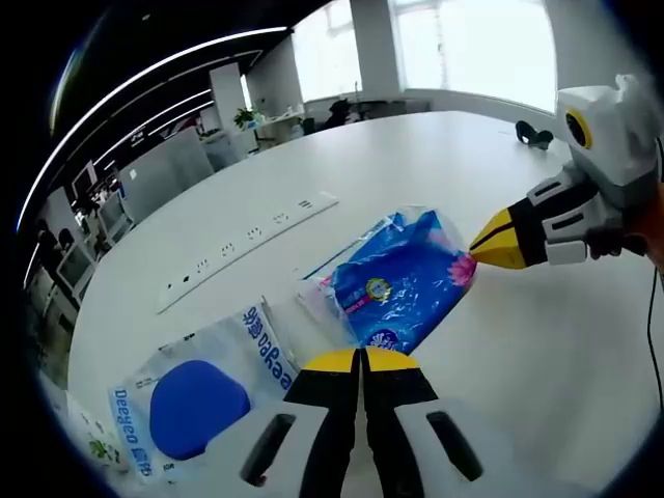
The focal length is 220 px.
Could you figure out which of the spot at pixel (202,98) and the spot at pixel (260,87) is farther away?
The spot at pixel (260,87).
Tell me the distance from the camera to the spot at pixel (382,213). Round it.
Around 1 ft.
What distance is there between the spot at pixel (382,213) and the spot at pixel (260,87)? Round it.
Around 20 ft.
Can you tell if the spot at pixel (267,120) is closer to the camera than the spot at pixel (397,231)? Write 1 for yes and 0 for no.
0
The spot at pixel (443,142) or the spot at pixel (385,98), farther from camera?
The spot at pixel (385,98).
